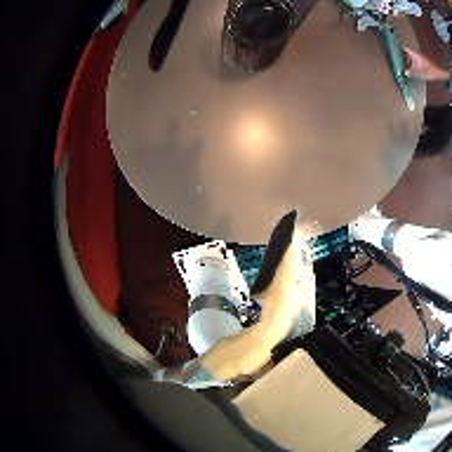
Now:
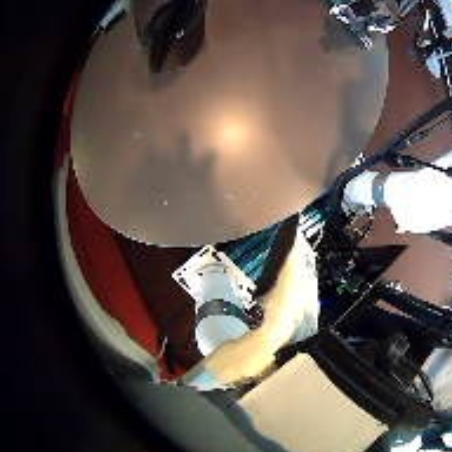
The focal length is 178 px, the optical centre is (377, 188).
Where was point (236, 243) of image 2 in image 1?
[244, 249]
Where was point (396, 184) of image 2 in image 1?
[407, 235]
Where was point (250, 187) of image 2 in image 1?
[282, 202]
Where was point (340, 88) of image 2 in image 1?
[379, 138]
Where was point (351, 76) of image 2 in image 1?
[391, 130]
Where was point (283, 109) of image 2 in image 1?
[330, 144]
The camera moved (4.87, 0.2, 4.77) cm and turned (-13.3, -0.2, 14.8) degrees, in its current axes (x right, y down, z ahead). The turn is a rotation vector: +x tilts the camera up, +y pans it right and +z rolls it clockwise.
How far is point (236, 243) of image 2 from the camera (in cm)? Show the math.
Same point in image 1: (244, 249)
Lens distortion: too large to triangulate
Estimated depth ≈ 31.3 cm
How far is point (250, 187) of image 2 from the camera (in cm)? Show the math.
Same point in image 1: (282, 202)
Lens distortion: too large to triangulate
Estimated depth ≈ 27.9 cm
